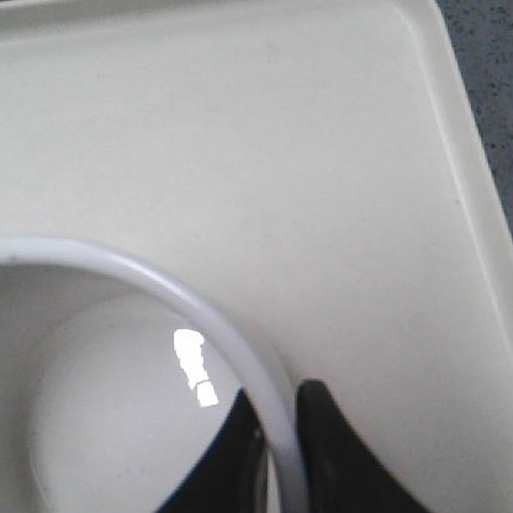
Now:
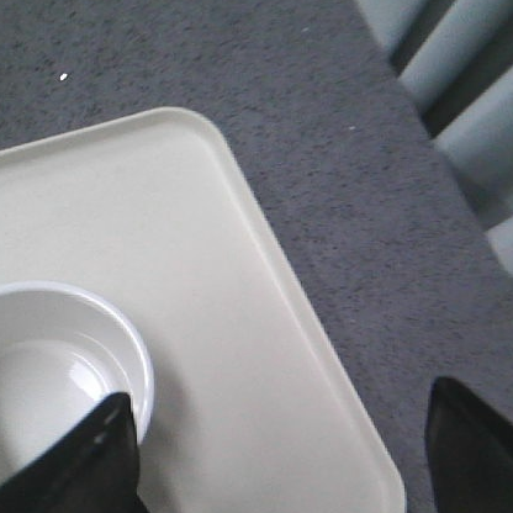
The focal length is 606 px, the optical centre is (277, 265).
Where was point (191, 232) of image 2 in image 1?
[363, 164]
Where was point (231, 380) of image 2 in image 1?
[382, 412]
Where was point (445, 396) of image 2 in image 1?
on the gripper
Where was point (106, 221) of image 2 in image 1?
[238, 125]
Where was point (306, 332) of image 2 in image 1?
out of view
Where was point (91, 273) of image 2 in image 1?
[202, 202]
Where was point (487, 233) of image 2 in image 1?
out of view
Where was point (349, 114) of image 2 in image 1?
out of view
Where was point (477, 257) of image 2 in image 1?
out of view
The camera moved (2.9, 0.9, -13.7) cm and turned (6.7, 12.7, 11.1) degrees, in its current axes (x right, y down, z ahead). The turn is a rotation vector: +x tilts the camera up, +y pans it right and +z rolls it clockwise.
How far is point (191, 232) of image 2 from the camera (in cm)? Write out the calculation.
In image 1: (363, 164)
Lens distortion: small
With the camera's turn undone = (363, 164) rotated by (-6.7, -12.7, -11.1) degrees = (215, 234)
Shift in x = 215 - 191 = 24 px
Pixels from centre = 215 - 277 = -62 px
Depth = (focal length * move right - pixels from centre * move ahead) / shift = (606 * 2.9 - (-62) * (-13.7)) / 24 = (1757.4 - 849.4) / 24 = 908 / 24 = 37.8 cm
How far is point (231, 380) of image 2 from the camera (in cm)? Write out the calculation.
In image 1: (382, 412)
Lens distortion: small
With the camera's turn undone = (382, 412) rotated by (-6.7, -12.7, -11.1) degrees = (282, 475)
Shift in y = 475 - 380 = 95 px
Pixels from centre = 475 - 265 = 210 px
Depth = (focal length * move down - pixels from centre * move ahead) / shift = (606 * 0.9 - 210 * (-13.7)) / 95 = (545.4 - (-2877)) / 95 = 3422.4 / 95 = 36.0 cm
